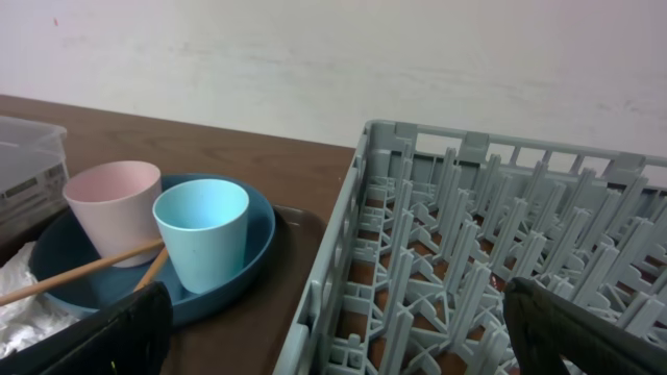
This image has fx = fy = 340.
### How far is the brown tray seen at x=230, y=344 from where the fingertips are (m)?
0.211 m

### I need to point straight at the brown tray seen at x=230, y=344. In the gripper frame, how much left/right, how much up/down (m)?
0.080 m to the left / 0.154 m down

